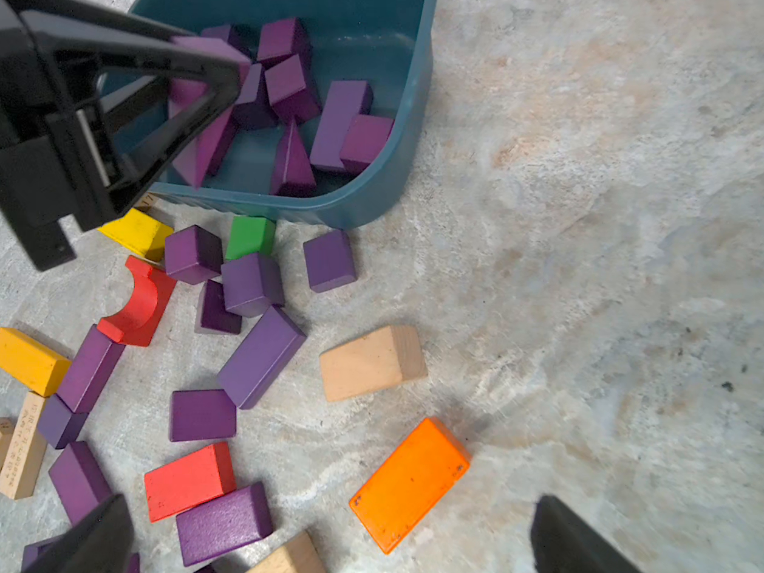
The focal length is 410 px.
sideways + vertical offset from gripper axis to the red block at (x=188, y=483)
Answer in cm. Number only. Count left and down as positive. (10.3, 14.6)
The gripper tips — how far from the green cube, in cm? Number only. 22.6
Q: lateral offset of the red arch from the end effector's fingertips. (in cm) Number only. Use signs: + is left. 16.2
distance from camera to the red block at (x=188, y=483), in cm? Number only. 27.5
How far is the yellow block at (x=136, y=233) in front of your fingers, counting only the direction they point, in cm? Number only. 25.5
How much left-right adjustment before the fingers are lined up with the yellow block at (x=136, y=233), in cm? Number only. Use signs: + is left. 17.0
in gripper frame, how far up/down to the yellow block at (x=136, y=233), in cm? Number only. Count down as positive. 2.8
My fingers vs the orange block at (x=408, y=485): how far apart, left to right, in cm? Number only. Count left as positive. -3.4
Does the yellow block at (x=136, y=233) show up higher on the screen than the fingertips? yes
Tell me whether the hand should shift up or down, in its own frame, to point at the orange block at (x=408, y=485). down
